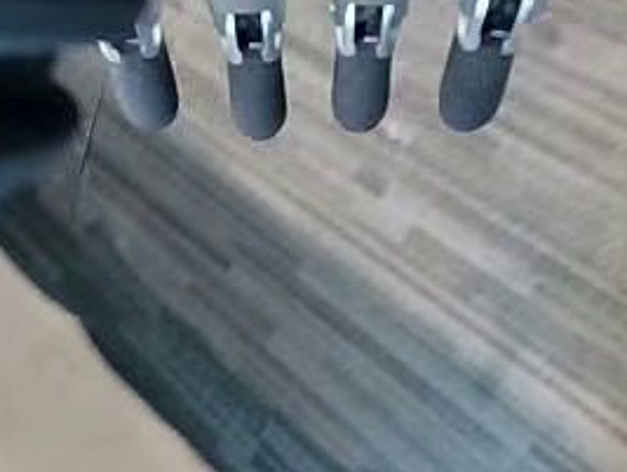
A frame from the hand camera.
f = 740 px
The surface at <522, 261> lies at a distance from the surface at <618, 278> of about 0.083 m.
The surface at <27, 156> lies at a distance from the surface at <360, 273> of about 0.745 m.
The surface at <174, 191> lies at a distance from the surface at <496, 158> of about 0.419 m.
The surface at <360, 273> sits 0.809 m from the camera.
